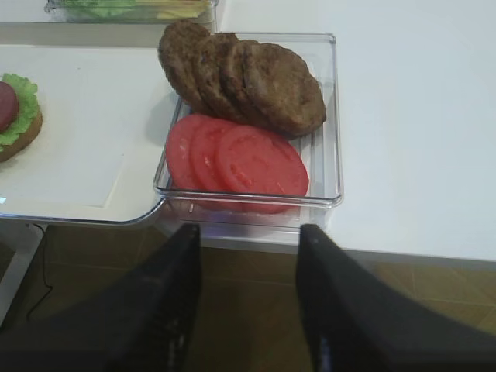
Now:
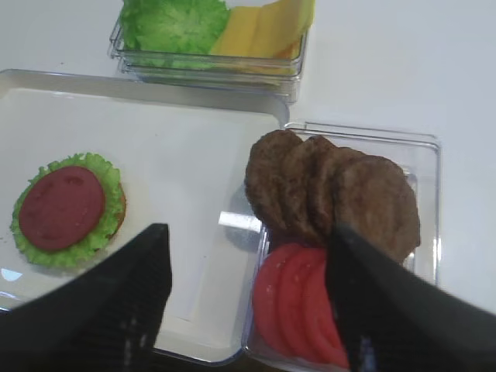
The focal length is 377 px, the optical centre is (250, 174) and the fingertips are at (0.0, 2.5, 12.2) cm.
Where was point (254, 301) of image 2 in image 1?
[167, 154]
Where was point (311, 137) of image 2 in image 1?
[224, 33]
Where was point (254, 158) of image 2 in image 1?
[167, 31]
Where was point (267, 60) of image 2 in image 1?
out of view
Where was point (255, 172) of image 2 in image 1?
[168, 39]
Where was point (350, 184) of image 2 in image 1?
[257, 54]
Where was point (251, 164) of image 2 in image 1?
[164, 35]
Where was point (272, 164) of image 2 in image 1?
[185, 42]
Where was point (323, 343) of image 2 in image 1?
[236, 182]
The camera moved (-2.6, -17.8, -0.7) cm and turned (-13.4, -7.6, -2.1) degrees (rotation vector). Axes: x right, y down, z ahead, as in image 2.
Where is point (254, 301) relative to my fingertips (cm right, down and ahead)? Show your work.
In image 1: (167, 154)
Lens distortion: small
With the camera's turn undone = (167, 154) rotated by (13.4, 7.6, 2.1) degrees = (219, 62)
Disparity in y = 62 − 301 = -239 px
Pixels from centre = 62 − 174 = -112 px
Depth = (focal length × move down − pixels from centre × move ahead) ÷ disparity = (377 × (-17.8) − (-112) × (-0.7)) ÷ (-239) = (-6710.6 − 78.4) ÷ (-239) = -6789 ÷ (-239) = 28.4 cm
Right of the camera = (x − centre x) × depth ÷ focal length = (254 − 250) × 28.4 ÷ 377 = 0.3 cm
Down from the camera = (y − centre y) × depth ÷ focal length = (301 − 174) × 28.4 ÷ 377 = 9.6 cm
Offset = (right, down, depth) − fingertips = (0.3, 9.6, 28.4) − (0.0, 2.5, 12.2) = (0.3, 7.1, 16.2) cm
Is that point where the fingertips would close? no
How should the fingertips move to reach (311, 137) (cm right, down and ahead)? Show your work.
In image 1: (224, 33)
Lens distortion: small
With the camera's turn undone = (224, 33) rotated by (13.4, 7.6, 2.1) degrees = (282, -80)
Disparity in y = -80 − 137 = -217 px
Pixels from centre = -80 − 174 = -254 px
Depth = (focal length × move down − pixels from centre × move ahead) ÷ disparity = (377 × (-17.8) − (-254) × (-0.7)) ÷ (-217) = (-6710.6 − 177.8) ÷ (-217) = -6888.4 ÷ (-217) = 31.7 cm
Right of the camera = (x − centre x) × depth ÷ focal length = (311 − 250) × 31.7 ÷ 377 = 5.1 cm
Down from the camera = (y − centre y) × depth ÷ focal length = (137 − 174) × 31.7 ÷ 377 = -3.1 cm
Offset = (right, down, depth) − fingertips = (5.1, -3.1, 31.7) − (0.0, 2.5, 12.2) = (5.1, -5.6, 19.5) cm
Is that point where the fingertips would close? no
